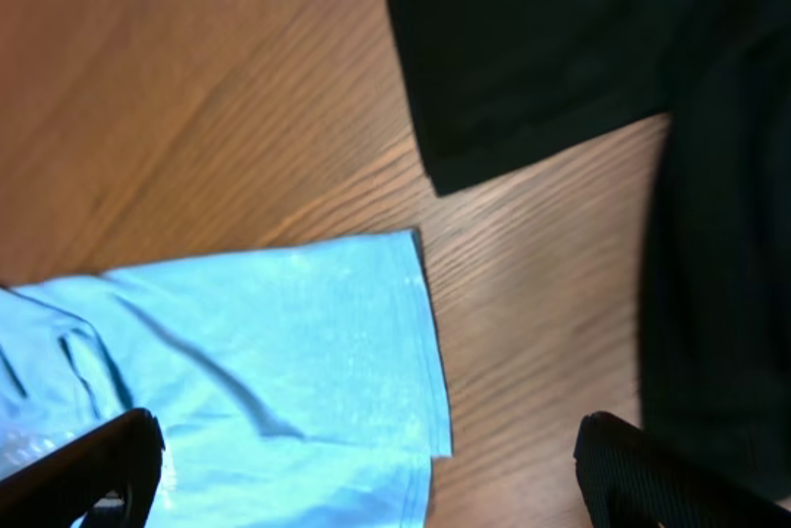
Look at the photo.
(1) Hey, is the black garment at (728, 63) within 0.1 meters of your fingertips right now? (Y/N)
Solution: N
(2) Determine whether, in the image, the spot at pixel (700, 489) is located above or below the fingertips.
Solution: below
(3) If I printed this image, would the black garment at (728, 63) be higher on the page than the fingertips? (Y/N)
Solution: Y
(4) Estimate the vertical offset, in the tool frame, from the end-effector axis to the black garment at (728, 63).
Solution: 0.064 meters up
